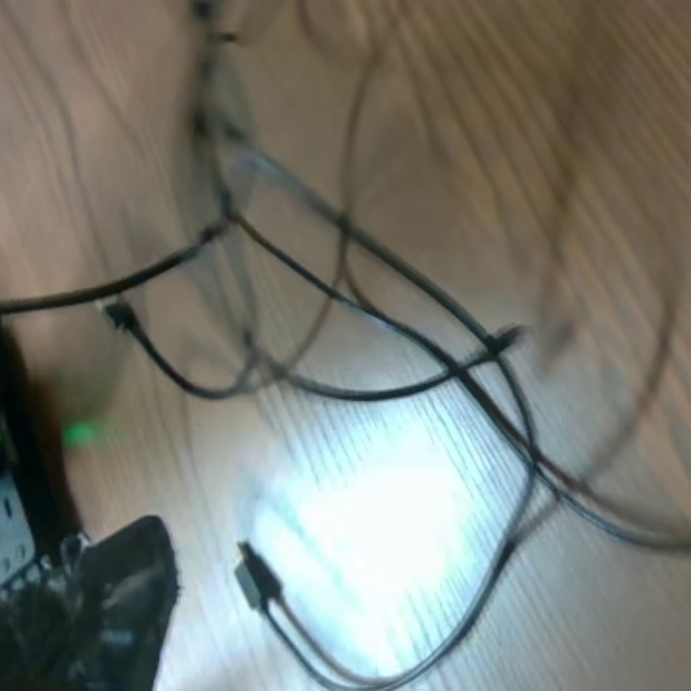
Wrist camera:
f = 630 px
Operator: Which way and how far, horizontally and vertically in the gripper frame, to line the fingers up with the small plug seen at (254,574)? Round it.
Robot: left by 11 cm; down by 22 cm
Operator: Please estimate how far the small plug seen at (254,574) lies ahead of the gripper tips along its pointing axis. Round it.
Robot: approximately 22 cm
